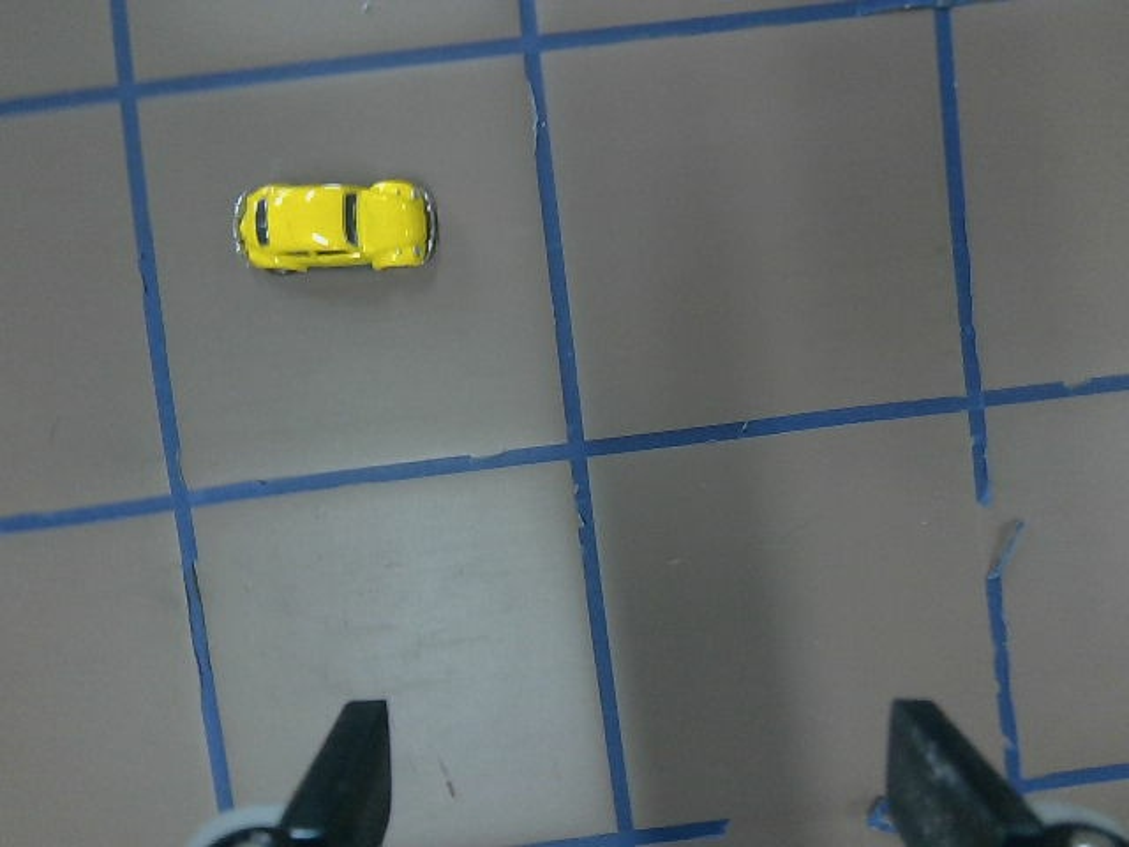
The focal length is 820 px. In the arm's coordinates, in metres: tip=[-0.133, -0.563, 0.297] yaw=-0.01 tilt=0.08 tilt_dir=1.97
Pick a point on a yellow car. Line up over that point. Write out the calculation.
Yellow car: pixel (291, 228)
Going straight down, the gripper lands at: (608, 508)
Offset right in the picture ≈ -0.168 m
Offset up in the picture ≈ 0.153 m
Picture right, in the arm's axes = (cos(yaw), sin(yaw)) = (cos(-0.01), sin(-0.01)) = (1.000, -0.010)
Picture up, in the arm's axes = (-sin(yaw), cos(yaw)) = (0.010, 1.000)
Move = offset right × picture right + offset up × picture up = -0.168 × (1.000, -0.010) + 0.153 × (0.010, 1.000) = (-0.166, 0.155) m
Target = tip + move = (-0.133, -0.563) + (-0.166, 0.155) = (-0.299, -0.408) m
Length of the move = √((-0.166)² + 0.155²) = 0.227 m
Lined up already (within 0.02 m)? 0.227 ≥ 0.02, so no
